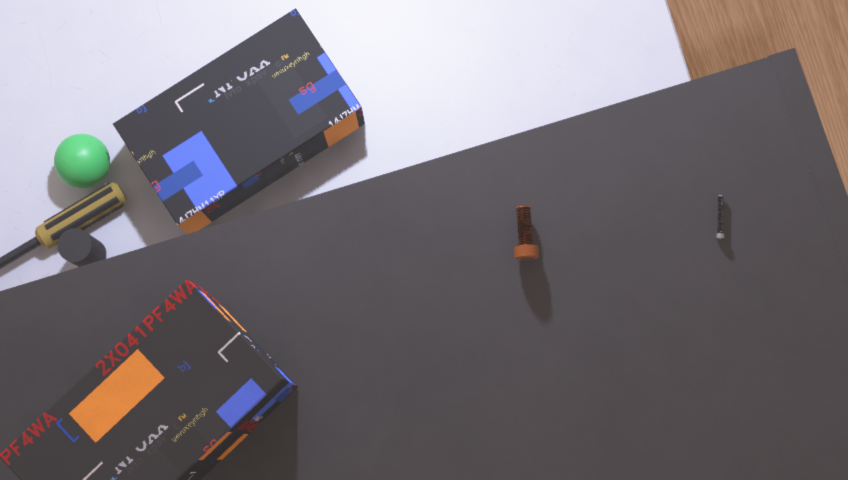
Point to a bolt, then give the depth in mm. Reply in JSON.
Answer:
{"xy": [525, 235], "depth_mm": 760}

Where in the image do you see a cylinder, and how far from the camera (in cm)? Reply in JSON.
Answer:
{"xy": [80, 247], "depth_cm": 111.6}

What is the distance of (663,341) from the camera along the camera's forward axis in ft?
2.495

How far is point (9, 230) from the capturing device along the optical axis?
46.15 inches

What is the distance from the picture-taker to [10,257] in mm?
1155

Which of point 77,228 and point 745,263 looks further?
point 77,228

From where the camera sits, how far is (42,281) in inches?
30.17

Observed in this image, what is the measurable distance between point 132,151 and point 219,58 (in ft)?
0.317

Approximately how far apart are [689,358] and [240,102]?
487 mm

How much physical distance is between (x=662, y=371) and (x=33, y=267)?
0.595 m

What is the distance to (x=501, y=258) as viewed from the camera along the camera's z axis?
30.20 inches

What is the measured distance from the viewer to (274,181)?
117.5 cm

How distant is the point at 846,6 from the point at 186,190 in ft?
4.165

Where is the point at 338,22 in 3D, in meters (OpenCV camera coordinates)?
(-0.069, -0.175, 1.196)

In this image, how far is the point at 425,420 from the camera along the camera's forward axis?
75.5 cm

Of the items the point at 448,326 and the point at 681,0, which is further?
the point at 681,0

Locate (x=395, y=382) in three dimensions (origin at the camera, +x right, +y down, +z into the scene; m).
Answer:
(-0.015, 0.073, 0.758)

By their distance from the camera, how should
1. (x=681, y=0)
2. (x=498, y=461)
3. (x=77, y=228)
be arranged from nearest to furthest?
(x=498, y=461), (x=77, y=228), (x=681, y=0)

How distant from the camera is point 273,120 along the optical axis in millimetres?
1123
